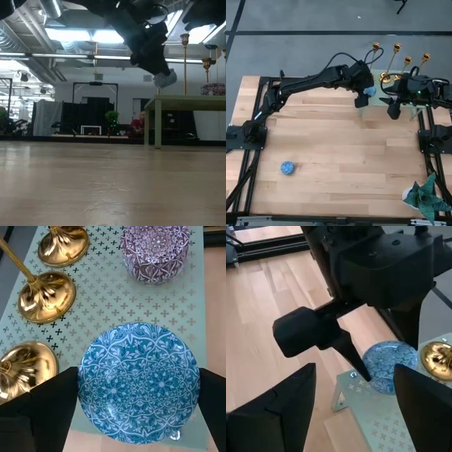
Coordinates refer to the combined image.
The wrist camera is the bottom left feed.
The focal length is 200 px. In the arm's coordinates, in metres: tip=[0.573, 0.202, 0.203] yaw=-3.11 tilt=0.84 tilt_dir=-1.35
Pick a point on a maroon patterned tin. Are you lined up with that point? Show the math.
Maroon patterned tin: pixel (156, 251)
Spot straight below the gripper: (136, 376)
Offset right in the picture ~ 0.021 m
Offset up in the picture ~ 0.112 m
Picture right, in the arm's axes = (cos(yaw), sin(yaw)) = (cos(-3.11), sin(-3.11)) = (-1.000, -0.032)
Picture up, in the arm's axes = (-sin(yaw), cos(yaw)) = (0.032, -1.000)
Move = offset right * picture right + offset up * picture up = 0.021 * (-1.000, -0.032) + 0.112 * (0.032, -1.000) = (-0.017, -0.113) m
Target = tip + move = (0.573, 0.202) + (-0.017, -0.113) = (0.556, 0.089) m
Length of the move = sqrt((-0.017)**2 + (-0.113)**2) = 0.114 m
Lined up (within 0.02 m)? 0.114 >= 0.02, so no
